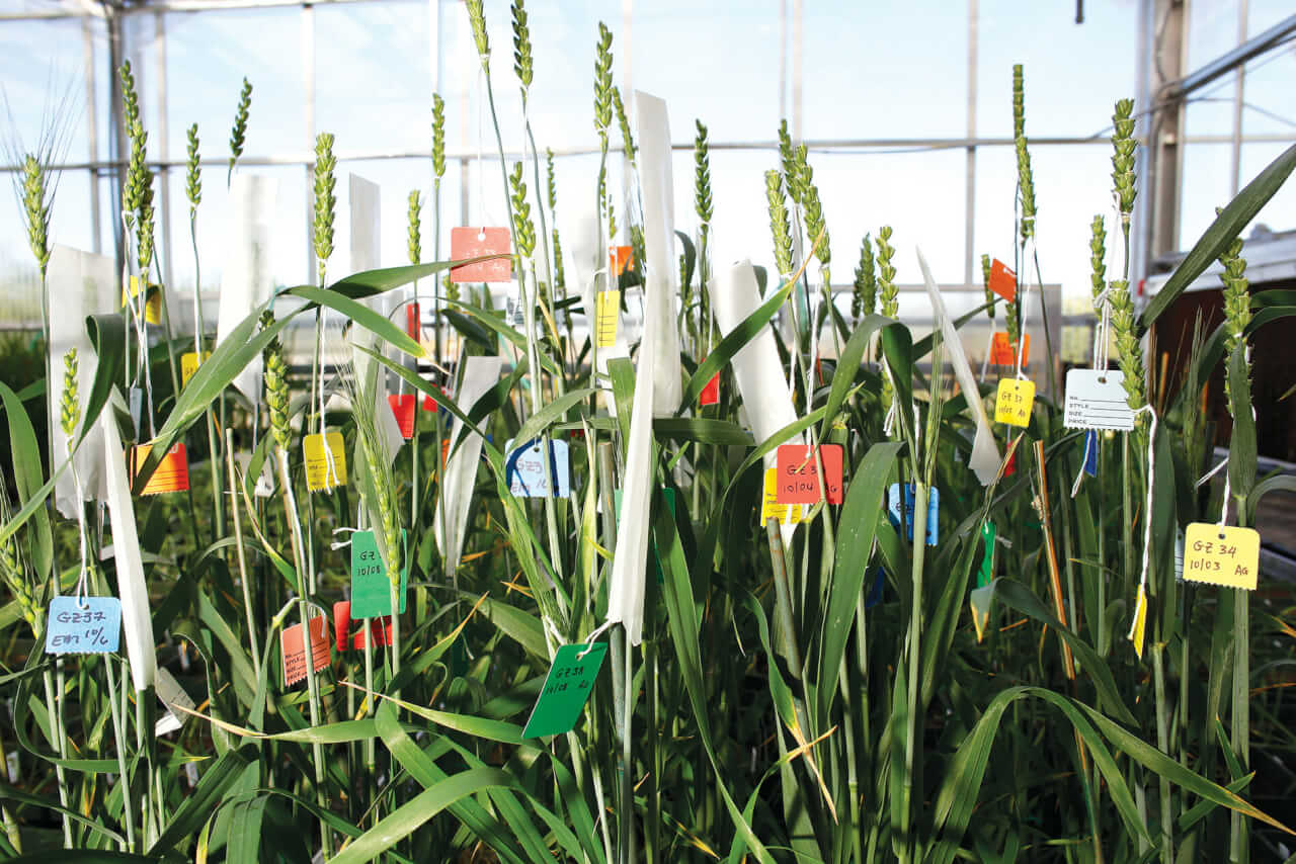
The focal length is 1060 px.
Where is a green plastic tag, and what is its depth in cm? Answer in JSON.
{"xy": [565, 689], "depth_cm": 57.5}
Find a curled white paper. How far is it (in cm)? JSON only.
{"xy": [658, 249], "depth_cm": 61.5}
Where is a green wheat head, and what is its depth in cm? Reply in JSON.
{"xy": [324, 198], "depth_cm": 67.7}
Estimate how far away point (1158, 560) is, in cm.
66.2
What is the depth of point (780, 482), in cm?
66.1
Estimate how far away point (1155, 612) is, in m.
0.661
